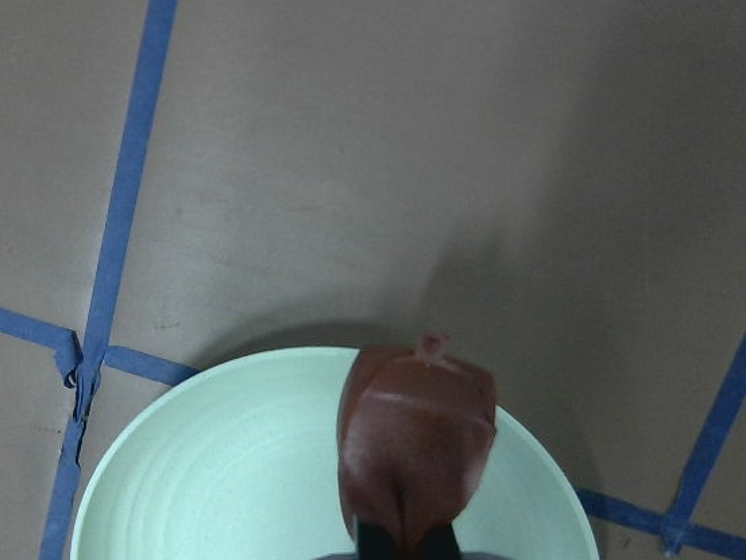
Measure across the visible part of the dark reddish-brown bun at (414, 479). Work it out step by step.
Physical size ≈ 3.4 cm
Edge pixels: (338, 456), (471, 497)
Apparent size = √((471 − 338)² + (497 − 456)²) = 139 px
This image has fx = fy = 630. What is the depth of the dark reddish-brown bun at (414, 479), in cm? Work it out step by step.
Distance from the camera = focal length × physical size / apparent size = 630 × 3.4 / 139 = 15.4 cm
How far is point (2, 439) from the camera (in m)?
0.259
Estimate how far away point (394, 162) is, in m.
0.224
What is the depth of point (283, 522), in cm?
25.1
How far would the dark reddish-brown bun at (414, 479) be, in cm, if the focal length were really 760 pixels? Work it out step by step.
Distance from the camera = focal length × physical size / apparent size = 760 × 3.4 / 139 = 18.6 cm
